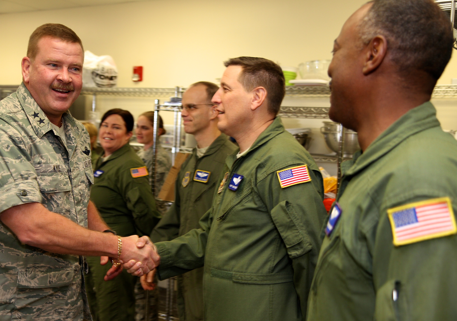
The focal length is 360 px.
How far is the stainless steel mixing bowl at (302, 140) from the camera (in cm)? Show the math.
Opposite edges: (294, 137), (311, 137)
Physical size ≈ 15.8 cm
Apparent size = 311 − 294 = 17 px
Depth = focal length × physical size / apparent size = 360 × 15.8 / 17 = 334.6 cm
